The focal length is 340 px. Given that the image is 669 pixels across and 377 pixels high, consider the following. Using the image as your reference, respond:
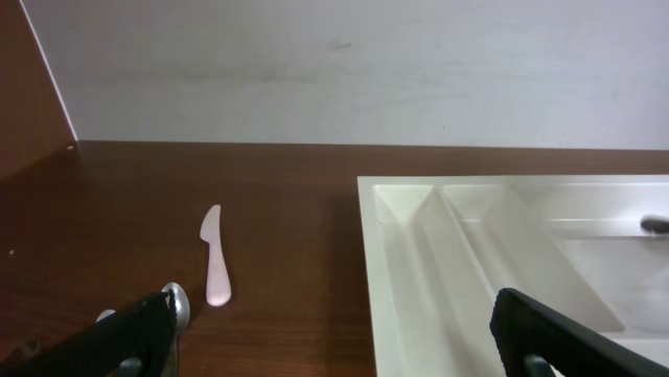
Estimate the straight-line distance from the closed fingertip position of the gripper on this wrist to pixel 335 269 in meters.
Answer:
0.256

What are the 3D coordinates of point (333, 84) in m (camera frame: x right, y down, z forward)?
(-0.003, -0.177, 0.572)

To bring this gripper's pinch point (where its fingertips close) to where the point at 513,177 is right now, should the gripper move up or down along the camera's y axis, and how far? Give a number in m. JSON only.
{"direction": "up", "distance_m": 0.048}

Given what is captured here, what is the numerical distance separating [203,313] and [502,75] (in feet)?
1.799

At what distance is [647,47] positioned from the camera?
51.9 centimetres

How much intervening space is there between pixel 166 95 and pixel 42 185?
233mm

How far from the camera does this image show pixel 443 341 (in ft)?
0.922

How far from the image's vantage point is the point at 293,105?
0.592 m

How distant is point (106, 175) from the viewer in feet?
1.738

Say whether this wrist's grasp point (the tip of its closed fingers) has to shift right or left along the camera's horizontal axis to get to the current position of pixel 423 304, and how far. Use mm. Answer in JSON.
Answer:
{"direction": "right", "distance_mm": 83}

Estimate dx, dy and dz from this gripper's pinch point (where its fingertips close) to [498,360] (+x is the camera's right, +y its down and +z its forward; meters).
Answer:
(0.127, 0.099, 0.166)

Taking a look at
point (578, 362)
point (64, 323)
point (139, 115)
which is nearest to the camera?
point (578, 362)

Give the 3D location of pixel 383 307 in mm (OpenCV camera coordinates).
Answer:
(34, 86, 247)

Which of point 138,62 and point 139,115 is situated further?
point 139,115

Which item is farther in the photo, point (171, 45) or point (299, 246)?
point (171, 45)

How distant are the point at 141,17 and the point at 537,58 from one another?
0.636 metres

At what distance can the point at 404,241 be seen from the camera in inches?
15.43

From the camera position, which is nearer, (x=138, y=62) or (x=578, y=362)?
(x=578, y=362)

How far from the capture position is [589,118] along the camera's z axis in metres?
0.573

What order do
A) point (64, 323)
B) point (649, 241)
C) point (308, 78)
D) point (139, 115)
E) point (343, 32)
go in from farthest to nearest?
point (139, 115), point (308, 78), point (343, 32), point (649, 241), point (64, 323)

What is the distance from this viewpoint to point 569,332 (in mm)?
67

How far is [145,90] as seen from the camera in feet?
1.949

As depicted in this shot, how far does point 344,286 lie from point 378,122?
1.152 feet

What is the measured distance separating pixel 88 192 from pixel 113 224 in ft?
0.376

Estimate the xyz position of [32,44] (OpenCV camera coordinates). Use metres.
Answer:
(-0.507, -0.242, 0.563)

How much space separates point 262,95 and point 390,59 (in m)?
0.223

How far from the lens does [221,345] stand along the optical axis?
27.1 cm
